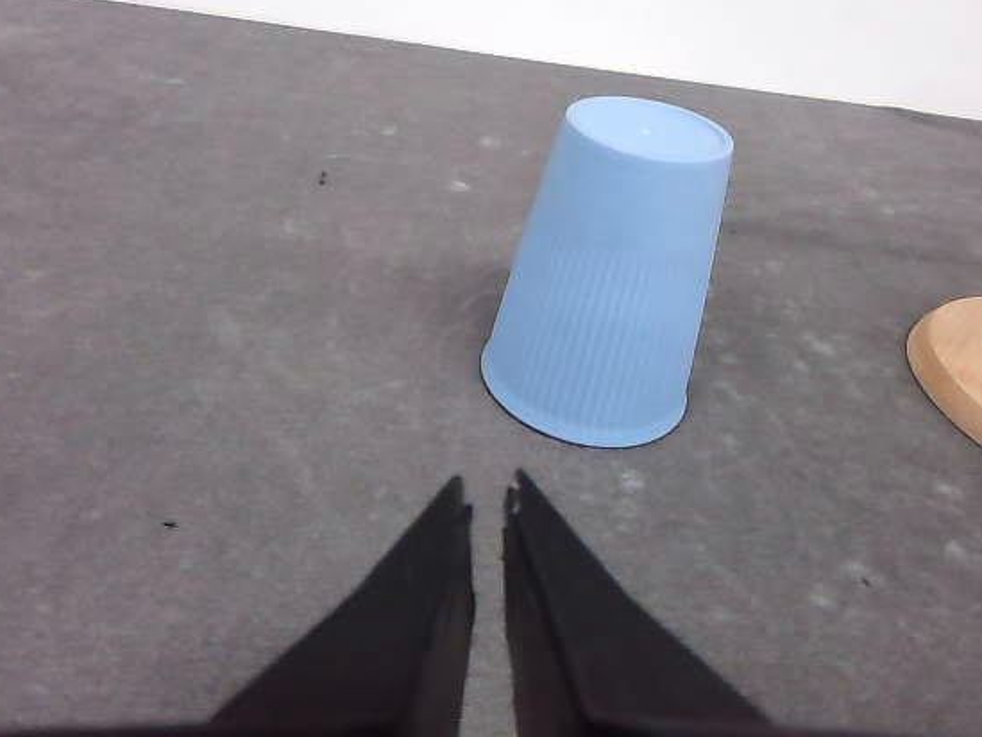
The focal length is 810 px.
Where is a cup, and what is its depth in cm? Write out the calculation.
Location: (585, 360)
Edges: (572, 442), (635, 99)
Size in the image = sqrt((635 - 572)^2 + (442 - 99)^2) = 349 px
True size ≈ 12.7 cm
Depth = focal length * true size / size in the image = 810 * 12.7 / 349 = 29.5 cm
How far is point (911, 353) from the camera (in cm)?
38.5
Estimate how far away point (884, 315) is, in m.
0.42
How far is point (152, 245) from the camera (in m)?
0.37
